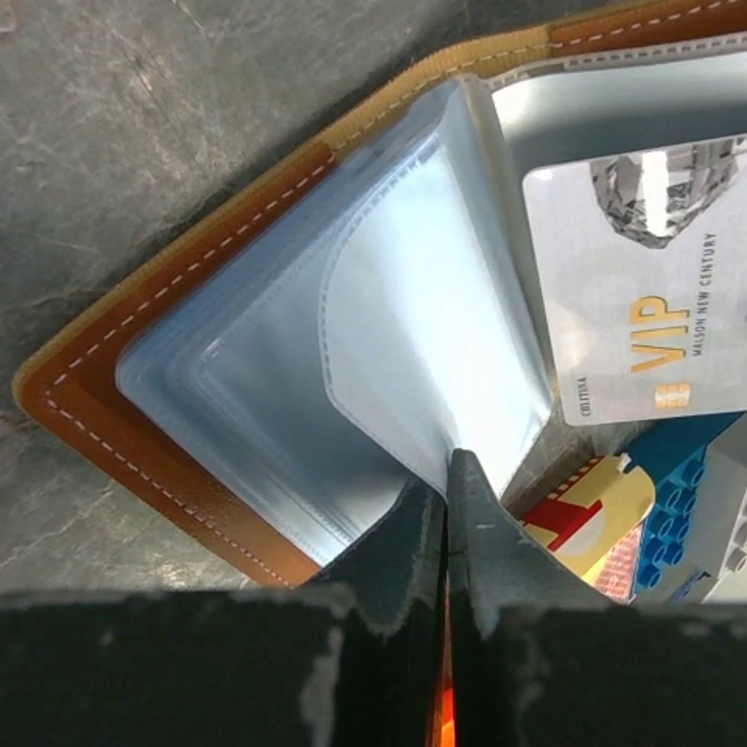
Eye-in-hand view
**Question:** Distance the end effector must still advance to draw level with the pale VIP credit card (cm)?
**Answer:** 1.9cm

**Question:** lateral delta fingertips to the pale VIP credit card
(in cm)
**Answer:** Right 4.4cm

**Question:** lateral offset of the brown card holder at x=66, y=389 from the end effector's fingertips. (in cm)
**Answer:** Left 5.2cm

